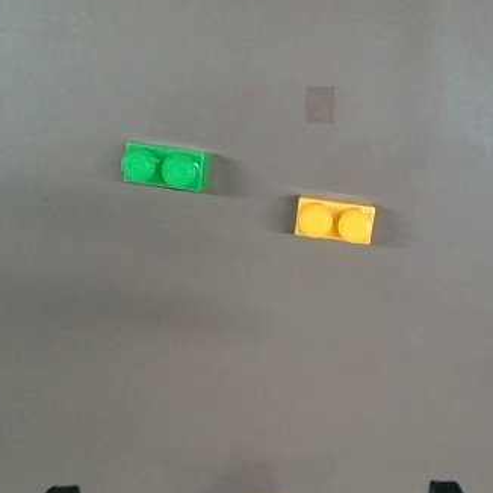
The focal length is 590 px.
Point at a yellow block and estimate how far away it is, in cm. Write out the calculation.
Position in the image: (345, 221)
Opposite edges: (296, 214), (372, 225)
Span in pixels = √((372 - 296)² + (225 - 214)²) = 77 px
Physical span ≈ 6.1 cm
Depth = focal length · physical span / span in pixels = 590 · 6.1 / 77 = 46.7 cm
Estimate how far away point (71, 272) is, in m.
0.526
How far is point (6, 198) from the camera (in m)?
0.513
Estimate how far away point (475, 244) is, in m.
0.512
